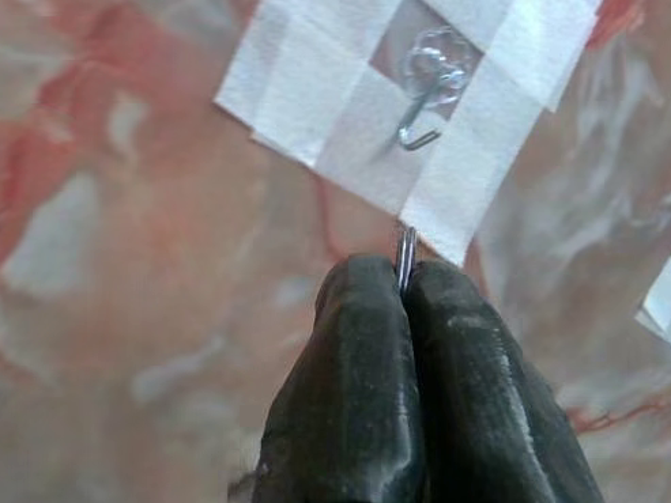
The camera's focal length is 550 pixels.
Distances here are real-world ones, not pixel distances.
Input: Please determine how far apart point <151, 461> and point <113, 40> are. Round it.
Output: That's roughly 0.14 meters.
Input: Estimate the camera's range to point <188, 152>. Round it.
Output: 0.15 meters, roughly.
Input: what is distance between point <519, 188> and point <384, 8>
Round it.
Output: Just about 0.09 meters.
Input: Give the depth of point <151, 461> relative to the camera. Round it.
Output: Somewhere near 0.19 meters.
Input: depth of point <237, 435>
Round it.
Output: About 0.20 meters from the camera.
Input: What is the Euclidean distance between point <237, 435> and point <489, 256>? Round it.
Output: 0.12 meters
